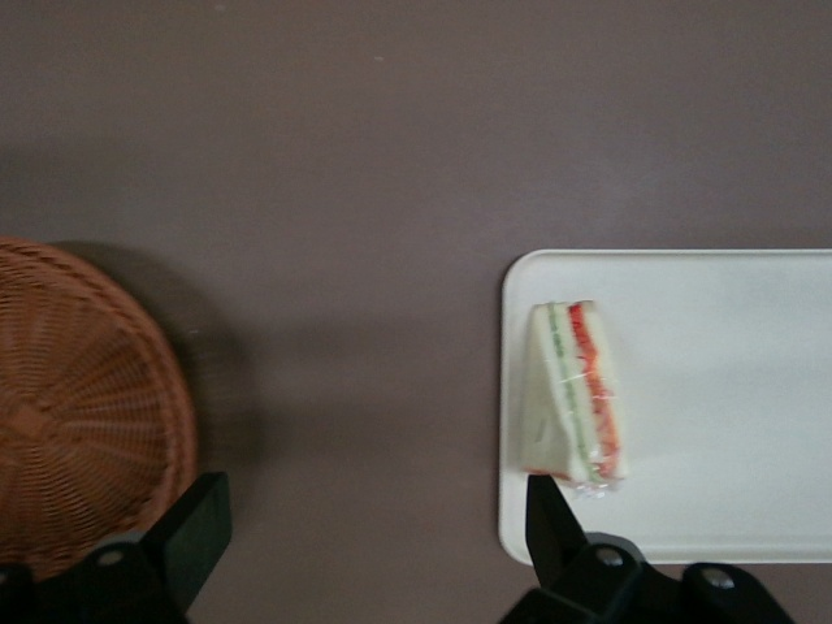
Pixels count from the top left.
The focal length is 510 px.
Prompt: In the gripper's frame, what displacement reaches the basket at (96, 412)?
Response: 246 millimetres left, then 62 millimetres down, then 233 millimetres forward

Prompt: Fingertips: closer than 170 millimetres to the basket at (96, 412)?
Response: No

